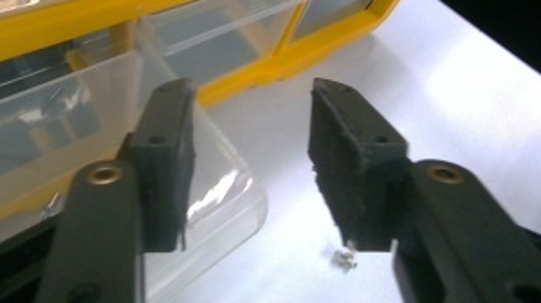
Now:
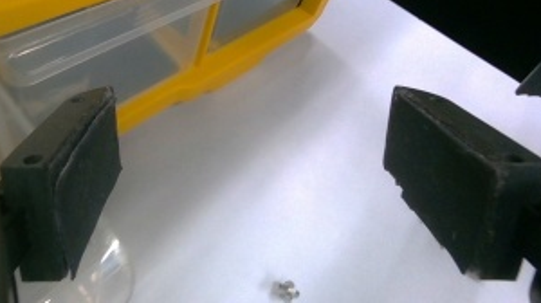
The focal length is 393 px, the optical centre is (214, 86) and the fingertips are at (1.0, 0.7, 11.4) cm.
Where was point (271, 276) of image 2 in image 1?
[332, 247]
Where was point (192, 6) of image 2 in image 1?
[294, 0]
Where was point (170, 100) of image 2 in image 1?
[249, 83]
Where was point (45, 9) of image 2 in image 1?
out of view
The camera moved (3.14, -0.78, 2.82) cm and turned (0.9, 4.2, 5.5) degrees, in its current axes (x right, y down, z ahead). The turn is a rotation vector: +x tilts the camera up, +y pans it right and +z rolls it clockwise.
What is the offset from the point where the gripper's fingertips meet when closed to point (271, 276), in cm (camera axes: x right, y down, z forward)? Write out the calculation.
Match in image 1: (332, 247)
Lens distortion: small
With the camera's turn undone = (332, 247) rotated by (-0.9, -4.2, -5.5) degrees = (317, 240)
Disparity in x = 317 − 271 = 46 px
Pixels from centre = 317 − 214 = 103 px
Depth = (focal length × move right − pixels from centre × move ahead) / disparity = (393 × 3.14 − 103 × 2.82) / 46 = (1234.02 − 290.46) / 46 = 943.56 / 46 = 20.5 cm
Right of the camera = (x − centre x) × depth / focal length = (271 − 214) × 20.5 / 393 = 3.0 cm
Down from the camera = (y − centre y) × depth / focal length = (276 − 86) × 20.5 / 393 = 9.9 cm
From the fingertips = (right, down, depth) − fingertips = (3.0, 9.9, 20.5) − (1.0, 0.7, 11.4) = (2.0, 9.2, 9.1) cm
Between the fingers? no
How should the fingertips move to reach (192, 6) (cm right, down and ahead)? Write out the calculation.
Match in image 1: (294, 0)
Lens distortion: small
With the camera's turn undone = (294, 0) rotated by (-0.9, -4.2, -5.5) degrees = (256, 2)
Disparity in x = 256 − 192 = 64 px
Pixels from centre = 256 − 214 = 42 px
Depth = (focal length × move right − pixels from centre × move ahead) / disparity = (393 × 3.14 − 42 × 2.82) / 64 = (1234.02 − 118.44) / 64 = 1115.58 / 64 = 17.4 cm
Right of the camera = (x − centre x) × depth / focal length = (192 − 214) × 17.4 / 393 = -1.0 cm
Down from the camera = (y − centre y) × depth / focal length = (6 − 86) × 17.4 / 393 = -3.5 cm
From the fingertips = (right, down, depth) − fingertips = (-1.0, -3.5, 17.4) − (1.0, 0.7, 11.4) = (-2.0, -4.2, 6.0) cm
Between the fingers? no
